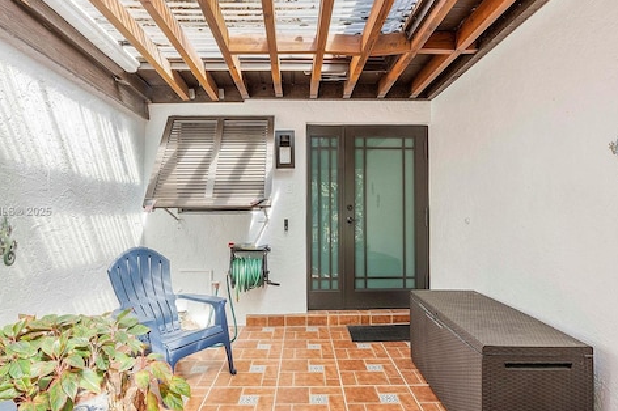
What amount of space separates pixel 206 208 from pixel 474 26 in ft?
8.89

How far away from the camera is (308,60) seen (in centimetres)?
318

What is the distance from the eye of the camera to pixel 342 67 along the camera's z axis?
328 centimetres

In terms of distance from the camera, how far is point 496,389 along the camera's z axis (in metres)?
1.79

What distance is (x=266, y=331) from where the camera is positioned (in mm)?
3821

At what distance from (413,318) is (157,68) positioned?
307cm

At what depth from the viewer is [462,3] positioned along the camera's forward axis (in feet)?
7.66

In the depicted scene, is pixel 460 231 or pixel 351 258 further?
pixel 351 258

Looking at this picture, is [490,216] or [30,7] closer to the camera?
[30,7]

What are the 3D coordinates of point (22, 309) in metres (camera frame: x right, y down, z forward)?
(-1.82, 0.66, 2.11)

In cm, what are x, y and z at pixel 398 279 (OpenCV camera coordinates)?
(110, 92, 420)

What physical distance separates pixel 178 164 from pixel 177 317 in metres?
1.61

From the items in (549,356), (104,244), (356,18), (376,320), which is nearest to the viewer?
(549,356)

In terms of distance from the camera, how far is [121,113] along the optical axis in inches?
138

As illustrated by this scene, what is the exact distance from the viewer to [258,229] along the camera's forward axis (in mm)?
4042

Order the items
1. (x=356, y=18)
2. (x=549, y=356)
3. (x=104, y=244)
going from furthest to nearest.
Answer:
(x=104, y=244) → (x=356, y=18) → (x=549, y=356)

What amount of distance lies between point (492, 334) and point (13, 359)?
8.35 feet

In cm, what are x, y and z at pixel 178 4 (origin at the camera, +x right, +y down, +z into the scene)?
(-88, -135, 230)

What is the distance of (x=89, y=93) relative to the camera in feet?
9.69

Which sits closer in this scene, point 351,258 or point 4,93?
point 4,93

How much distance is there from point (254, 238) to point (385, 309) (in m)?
1.81

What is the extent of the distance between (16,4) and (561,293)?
12.3 feet

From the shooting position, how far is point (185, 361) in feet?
10.0
